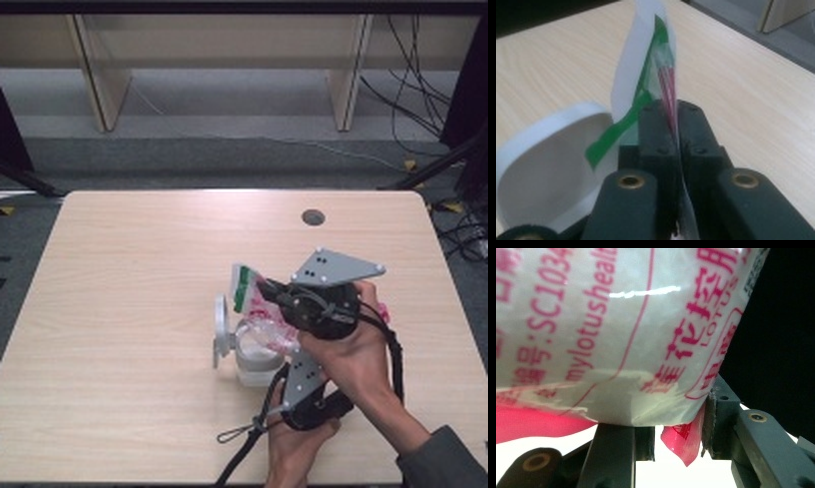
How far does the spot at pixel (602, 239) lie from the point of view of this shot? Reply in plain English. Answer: The spot at pixel (602, 239) sits about 5.5 centimeters away.
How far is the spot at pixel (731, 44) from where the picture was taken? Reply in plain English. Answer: Around 53.9 centimeters.
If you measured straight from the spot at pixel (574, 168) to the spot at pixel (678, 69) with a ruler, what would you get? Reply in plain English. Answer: About 33.0 centimeters.
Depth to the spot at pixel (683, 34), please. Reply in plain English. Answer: Approximately 54.7 centimeters.
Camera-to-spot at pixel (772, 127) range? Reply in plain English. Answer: That's 41.8 centimeters.
